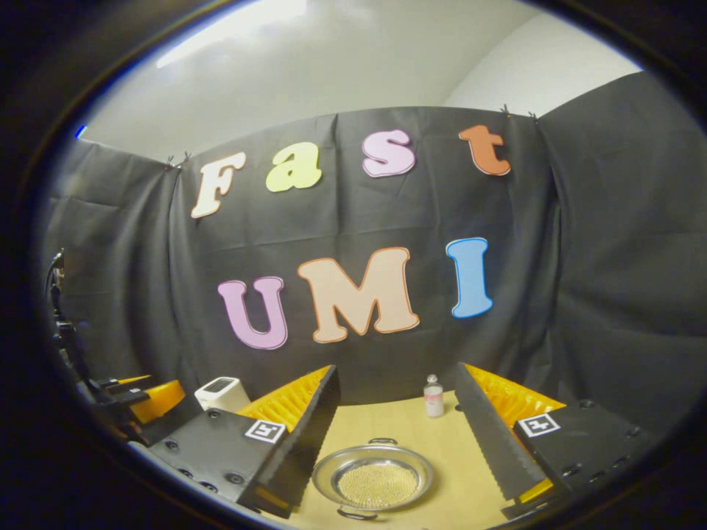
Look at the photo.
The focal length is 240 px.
### Give the 3D distance separating the spot at <252, 241> and the spot at <487, 149>.
0.987 meters.

### Please report the distance between the lens and the spot at <487, 149>.
0.739 meters.

### What is the true 3D distance from the spot at <370, 415> to the spot at <380, 160>?
1.028 meters.

### Estimate the true distance between the spot at <345, 193> and the spot at <434, 430>.
0.907 meters.

### Work out how far the spot at <434, 430> is from the camera's viewpoint.
0.506 meters.

### What's the camera's distance to the spot at <380, 160>?
0.767 meters.

### Range to the spot at <370, 415>?
0.670 meters.

### Depth of the spot at <345, 193> from the viewer?
0.768 meters.

